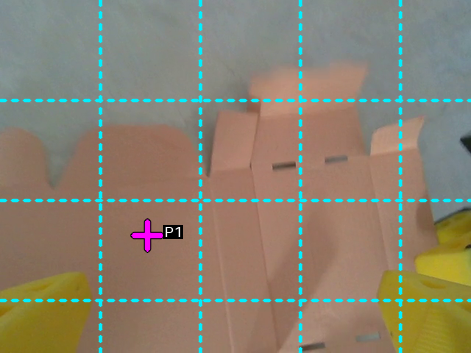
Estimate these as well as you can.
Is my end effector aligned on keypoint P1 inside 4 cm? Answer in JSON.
{"estimate": false}

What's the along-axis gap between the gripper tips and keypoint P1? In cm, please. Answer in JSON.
{"estimate_cm": 9.0}

